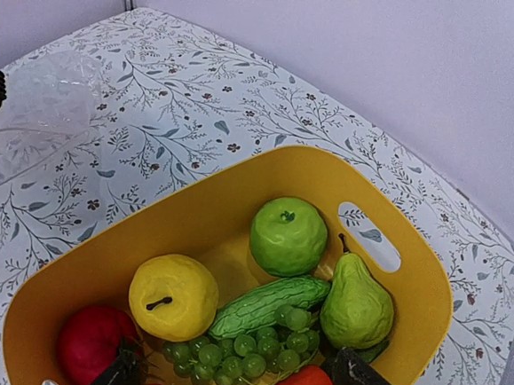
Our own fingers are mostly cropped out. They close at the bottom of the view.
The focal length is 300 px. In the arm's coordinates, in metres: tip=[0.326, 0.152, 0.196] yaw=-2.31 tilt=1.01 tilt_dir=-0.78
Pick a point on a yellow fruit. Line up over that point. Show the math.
Yellow fruit: pixel (173, 292)
Going straight down, the gripper lands at: (223, 375)
Error right in the image ≈ -0.038 m
Error up in the image ≈ 0.063 m
Image right, in the arm's axes = (cos(yaw), sin(yaw)) = (cos(-2.31), sin(-2.31)) = (-0.674, -0.739)
Image up, in the arm's axes = (-sin(yaw), cos(yaw)) = (0.739, -0.674)
Move = error right × image right + error up × image up = -0.038 × (-0.674, -0.739) + 0.063 × (0.739, -0.674) = (0.072, -0.014) m
Target = tip + move = (0.326, 0.152) + (0.072, -0.014) = (0.398, 0.138) m
Distance to move = √(0.072² + (-0.014)²) = 0.073 m
Lined up before the move (within 0.02 m)? 0.073 ≥ 0.02, so no
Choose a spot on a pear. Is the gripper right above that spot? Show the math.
Pear: pixel (357, 312)
Going straight down, the gripper lands at: (223, 375)
Error right in the image ≈ 0.110 m
Error up in the image ≈ 0.043 m
Image right, in the arm's axes = (cos(yaw), sin(yaw)) = (cos(-2.31), sin(-2.31)) = (-0.674, -0.739)
Image up, in the arm's axes = (-sin(yaw), cos(yaw)) = (0.739, -0.674)
Move = error right × image right + error up × image up = 0.110 × (-0.674, -0.739) + 0.043 × (0.739, -0.674) = (-0.042, -0.110) m
Target = tip + move = (0.326, 0.152) + (-0.042, -0.110) = (0.284, 0.042) m
Distance to move = √((-0.042)² + (-0.110)²) = 0.118 m
Lined up (within 0.02 m)? 0.118 ≥ 0.02, so no
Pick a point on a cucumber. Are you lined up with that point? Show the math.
Cucumber: pixel (250, 312)
Going straight down, the gripper lands at: (223, 375)
Error right in the image ≈ 0.024 m
Error up in the image ≈ 0.054 m
Image right, in the arm's axes = (cos(yaw), sin(yaw)) = (cos(-2.31), sin(-2.31)) = (-0.674, -0.739)
Image up, in the arm's axes = (-sin(yaw), cos(yaw)) = (0.739, -0.674)
Move = error right × image right + error up × image up = 0.024 × (-0.674, -0.739) + 0.054 × (0.739, -0.674) = (0.024, -0.054) m
Target = tip + move = (0.326, 0.152) + (0.024, -0.054) = (0.350, 0.098) m
Distance to move = √(0.024² + (-0.054)²) = 0.059 m
Lined up (within 0.02 m)? 0.059 ≥ 0.02, so no
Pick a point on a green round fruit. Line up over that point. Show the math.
Green round fruit: pixel (289, 232)
Going straight down, the gripper lands at: (223, 375)
Error right in the image ≈ 0.058 m
Error up in the image ≈ 0.117 m
Image right, in the arm's axes = (cos(yaw), sin(yaw)) = (cos(-2.31), sin(-2.31)) = (-0.674, -0.739)
Image up, in the arm's axes = (-sin(yaw), cos(yaw)) = (0.739, -0.674)
Move = error right × image right + error up × image up = 0.058 × (-0.674, -0.739) + 0.117 × (0.739, -0.674) = (0.047, -0.122) m
Target = tip + move = (0.326, 0.152) + (0.047, -0.122) = (0.373, 0.030) m
Distance to move = √(0.047² + (-0.122)²) = 0.131 m
Lined up before the move (within 0.02 m)? 0.131 ≥ 0.02, so no
